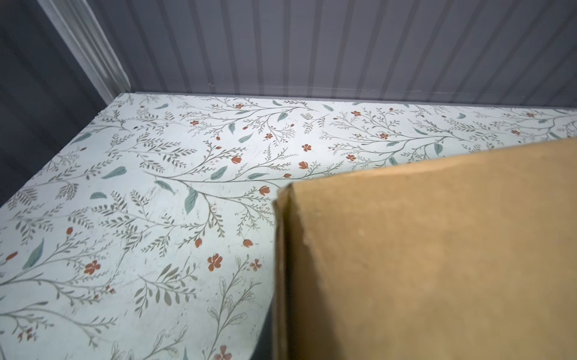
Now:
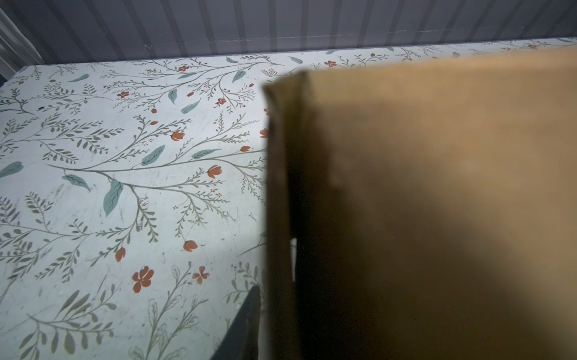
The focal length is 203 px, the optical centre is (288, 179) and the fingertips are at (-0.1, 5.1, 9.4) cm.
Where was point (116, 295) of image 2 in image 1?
[196, 270]
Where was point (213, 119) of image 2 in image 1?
[263, 150]
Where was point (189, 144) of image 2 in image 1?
[245, 167]
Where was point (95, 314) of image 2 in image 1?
[183, 282]
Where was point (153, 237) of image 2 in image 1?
[221, 233]
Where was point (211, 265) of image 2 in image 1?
[263, 258]
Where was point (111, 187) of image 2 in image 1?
[189, 193]
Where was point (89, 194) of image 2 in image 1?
[174, 197]
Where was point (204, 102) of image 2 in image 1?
[256, 135]
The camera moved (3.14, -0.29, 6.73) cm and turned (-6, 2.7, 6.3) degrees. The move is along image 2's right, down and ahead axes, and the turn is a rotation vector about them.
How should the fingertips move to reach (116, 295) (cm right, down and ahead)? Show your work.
Same point in image 1: (196, 270)
Lens distortion: small
Corrected for the turn = (196, 270) rotated by (6, -2.7, -6.3) degrees = (198, 257)
Parallax in x = 198 − 116 = 82 px
Pixels from centre = 198 − 288 = -90 px
Depth = (focal length × move right − pixels from centre × move ahead) ÷ parallax = (203 × 3.14 − (-90) × 6.73) ÷ 82 = (637.42 − (-605.7)) ÷ 82 = 1243.12 ÷ 82 = 15.2 cm
Right of the camera ≈ -13.0 cm
Down from the camera ≈ 8.1 cm
From the fingertips = (right, down, depth) − fingertips = (-13.0, 8.1, 15.2) − (-0.1, 5.1, 9.4) = (-12.9, 3.0, 5.8) cm
Between the fingers? no
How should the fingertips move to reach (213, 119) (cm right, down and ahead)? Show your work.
Same point in image 1: (263, 150)
Lens distortion: small
Corrected for the turn = (263, 150) rotated by (6, -2.7, -6.3) degrees = (248, 131)
Parallax in x = 248 − 213 = 35 px
Pixels from centre = 248 − 288 = -40 px
Depth = (focal length × move right − pixels from centre × move ahead) ÷ parallax = (203 × 3.14 − (-40) × 6.73) ÷ 35 = (637.42 − (-269.2)) ÷ 35 = 906.62 ÷ 35 = 25.9 cm
Right of the camera ≈ -9.6 cm
Down from the camera ≈ -7.2 cm
From the fingertips = (right, down, depth) − fingertips = (-9.6, -7.2, 25.9) − (-0.1, 5.1, 9.4) = (-9.5, -12.3, 16.5) cm
Between the fingers? no
